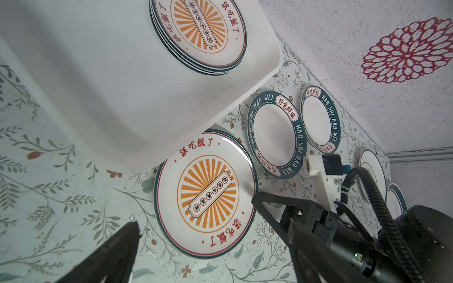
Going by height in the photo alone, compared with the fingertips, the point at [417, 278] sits lower.
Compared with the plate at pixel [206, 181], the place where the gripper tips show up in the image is lower.
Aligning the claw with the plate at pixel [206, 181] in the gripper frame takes 0.8 cm left and 8.2 cm down.
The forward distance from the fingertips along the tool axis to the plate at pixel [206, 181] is 13.9 cm.
